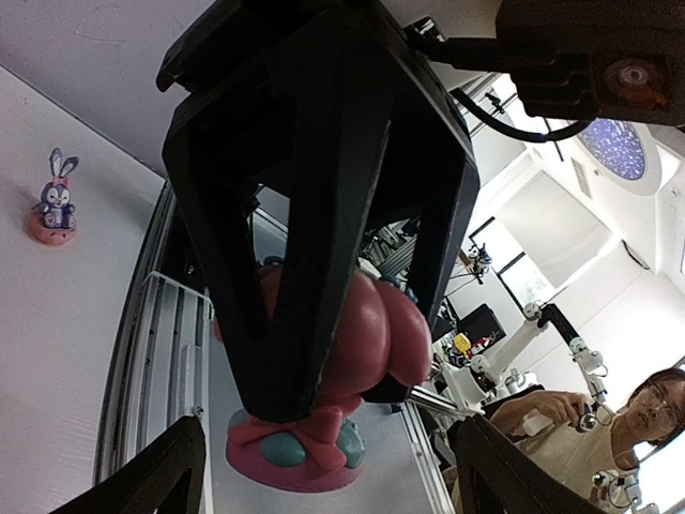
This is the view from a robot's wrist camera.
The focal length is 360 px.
<question>Would moving the pink toy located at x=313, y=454 rightward in the camera view bring it horizontally closer to the purple plastic bunny?
A) yes
B) no</question>
<answer>B)</answer>
<question>Dragging the mouse pointer from the purple plastic bunny to the pink toy in this image, which way would it move, right or left?
A) left
B) right</question>
<answer>B)</answer>
<question>If the rule is 'grab the pink toy unless it is closer to the camera than the purple plastic bunny', should the pink toy be grabbed?
A) no
B) yes</question>
<answer>A)</answer>
